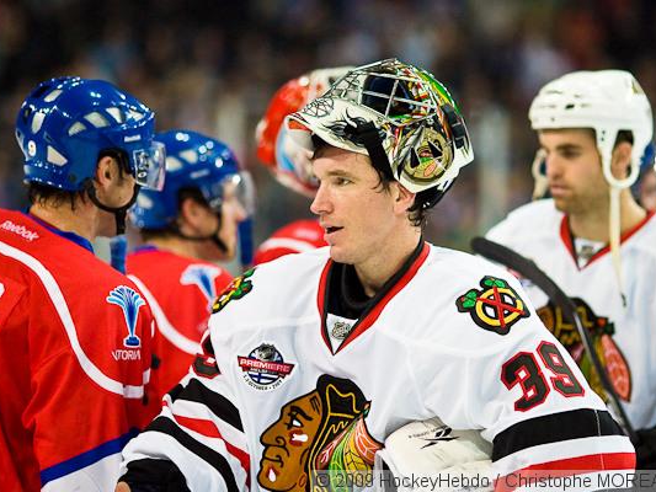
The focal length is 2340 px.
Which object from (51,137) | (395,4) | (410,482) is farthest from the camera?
(395,4)

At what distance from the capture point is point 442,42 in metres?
18.4

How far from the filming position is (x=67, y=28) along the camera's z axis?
56.1ft

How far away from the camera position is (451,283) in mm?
4623

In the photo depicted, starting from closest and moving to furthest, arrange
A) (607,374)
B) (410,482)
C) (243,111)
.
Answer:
(410,482) < (607,374) < (243,111)

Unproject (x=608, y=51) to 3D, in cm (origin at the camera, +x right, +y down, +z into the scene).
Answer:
(231, -161, 1925)

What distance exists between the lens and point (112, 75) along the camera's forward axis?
54.6 ft

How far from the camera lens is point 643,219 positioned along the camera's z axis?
22.4 ft

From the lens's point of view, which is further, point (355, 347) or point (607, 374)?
point (607, 374)

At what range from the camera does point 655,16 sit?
19.6m

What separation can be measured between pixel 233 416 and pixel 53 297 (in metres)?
0.47

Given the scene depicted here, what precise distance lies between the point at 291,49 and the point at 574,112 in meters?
11.7

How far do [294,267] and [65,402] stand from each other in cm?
58

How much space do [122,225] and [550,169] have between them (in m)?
1.77

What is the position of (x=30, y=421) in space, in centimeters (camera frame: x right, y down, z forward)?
(-63, 37, 497)

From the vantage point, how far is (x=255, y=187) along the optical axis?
14005mm

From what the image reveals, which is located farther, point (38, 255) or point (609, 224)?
point (609, 224)

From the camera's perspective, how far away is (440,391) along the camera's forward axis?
173 inches

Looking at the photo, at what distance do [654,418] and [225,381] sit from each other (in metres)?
1.99

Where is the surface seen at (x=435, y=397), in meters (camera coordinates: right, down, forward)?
(0.20, 0.29, 4.42)

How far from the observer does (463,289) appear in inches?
180

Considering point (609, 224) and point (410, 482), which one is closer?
point (410, 482)

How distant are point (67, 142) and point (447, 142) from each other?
103cm
